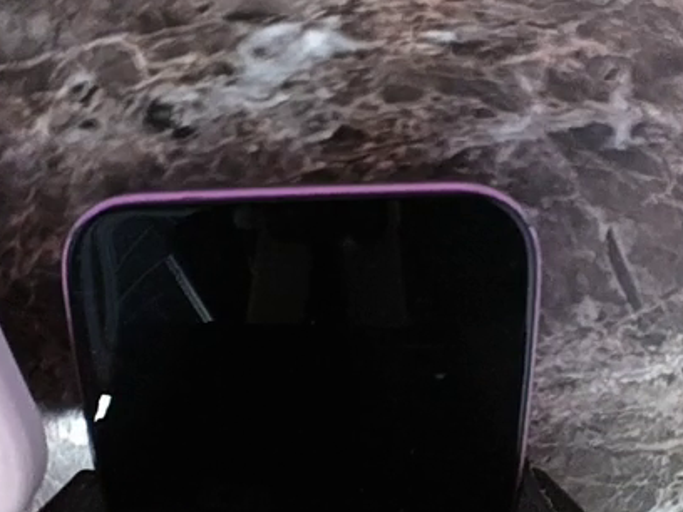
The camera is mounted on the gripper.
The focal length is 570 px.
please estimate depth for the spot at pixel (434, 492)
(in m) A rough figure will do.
0.10 m.
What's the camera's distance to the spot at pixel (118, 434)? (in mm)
91 mm.
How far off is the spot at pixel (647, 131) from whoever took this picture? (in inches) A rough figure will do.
3 in.
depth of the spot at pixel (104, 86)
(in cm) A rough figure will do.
8 cm.
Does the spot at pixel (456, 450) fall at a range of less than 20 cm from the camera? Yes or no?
Yes.
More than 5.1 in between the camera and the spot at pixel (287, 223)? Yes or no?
No.
